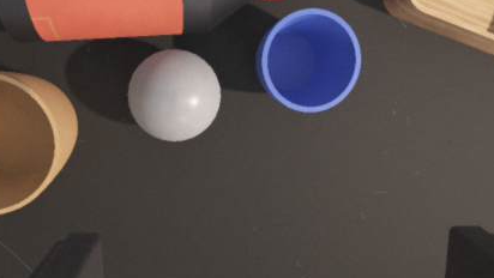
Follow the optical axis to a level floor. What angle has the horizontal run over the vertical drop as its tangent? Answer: around 16°
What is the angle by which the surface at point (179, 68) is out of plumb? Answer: around 52°
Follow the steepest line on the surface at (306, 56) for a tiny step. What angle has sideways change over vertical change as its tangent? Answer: around 90°
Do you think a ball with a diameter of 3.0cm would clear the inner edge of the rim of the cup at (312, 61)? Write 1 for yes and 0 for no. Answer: 1
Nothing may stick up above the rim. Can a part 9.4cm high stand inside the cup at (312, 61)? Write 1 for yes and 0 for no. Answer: 0
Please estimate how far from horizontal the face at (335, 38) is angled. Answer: around 83°
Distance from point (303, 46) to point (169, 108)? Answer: around 11.5cm
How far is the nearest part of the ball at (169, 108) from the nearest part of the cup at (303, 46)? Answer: around 2.6cm
